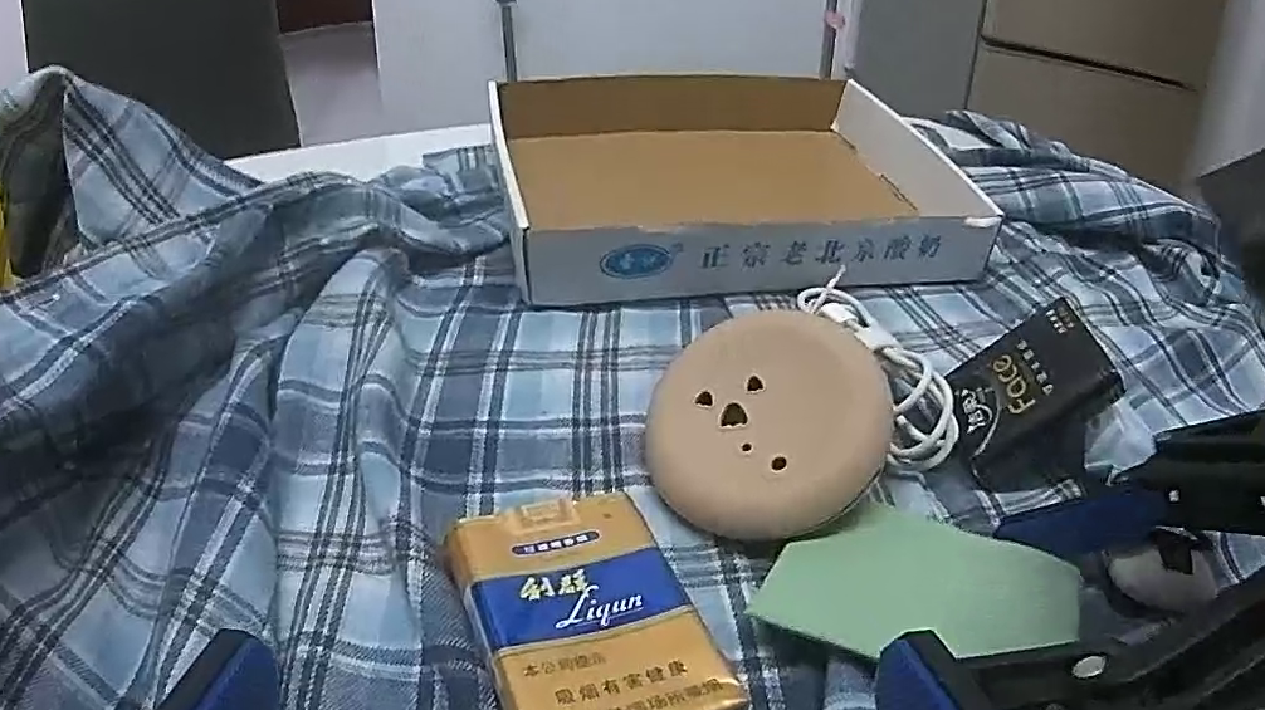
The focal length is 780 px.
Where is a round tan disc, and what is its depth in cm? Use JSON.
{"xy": [768, 424], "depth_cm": 24.1}
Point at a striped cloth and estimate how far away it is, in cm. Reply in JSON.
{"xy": [252, 372], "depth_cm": 26.3}
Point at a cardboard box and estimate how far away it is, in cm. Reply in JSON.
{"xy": [643, 185], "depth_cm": 41.9}
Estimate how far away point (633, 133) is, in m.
0.47
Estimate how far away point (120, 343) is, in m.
0.22
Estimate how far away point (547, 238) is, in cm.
31.1
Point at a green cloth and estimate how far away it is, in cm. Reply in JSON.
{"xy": [888, 571], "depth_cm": 21.6}
